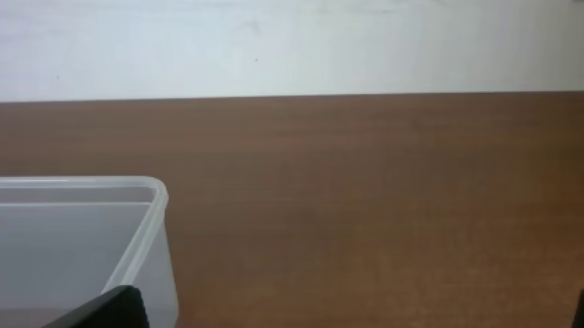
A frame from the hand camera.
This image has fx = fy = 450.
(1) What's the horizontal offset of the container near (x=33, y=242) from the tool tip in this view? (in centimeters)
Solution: left by 20.2 cm
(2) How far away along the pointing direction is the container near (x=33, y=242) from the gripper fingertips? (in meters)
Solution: 0.153 m
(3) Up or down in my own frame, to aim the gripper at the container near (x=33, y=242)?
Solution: down
